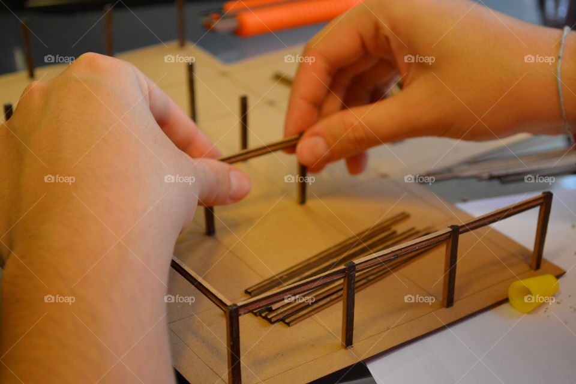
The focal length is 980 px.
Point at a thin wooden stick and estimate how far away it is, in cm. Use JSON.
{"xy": [336, 287], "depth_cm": 43.6}
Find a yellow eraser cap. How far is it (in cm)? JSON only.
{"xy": [532, 292], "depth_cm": 43.8}
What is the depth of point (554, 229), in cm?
49.3
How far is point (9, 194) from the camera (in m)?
0.39
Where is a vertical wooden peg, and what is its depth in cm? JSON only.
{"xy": [450, 267], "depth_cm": 42.7}
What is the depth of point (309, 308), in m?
0.43
